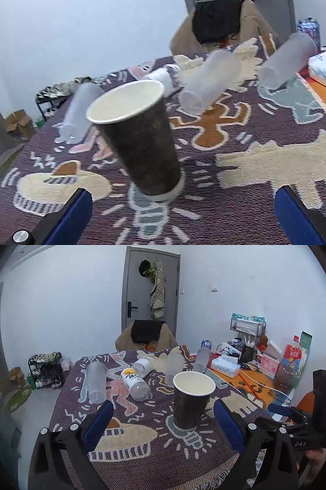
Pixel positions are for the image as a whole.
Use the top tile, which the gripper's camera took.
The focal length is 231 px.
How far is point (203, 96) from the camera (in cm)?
42.5
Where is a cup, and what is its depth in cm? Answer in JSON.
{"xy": [141, 142], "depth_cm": 22.5}
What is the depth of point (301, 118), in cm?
34.6
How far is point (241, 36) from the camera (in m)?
0.999
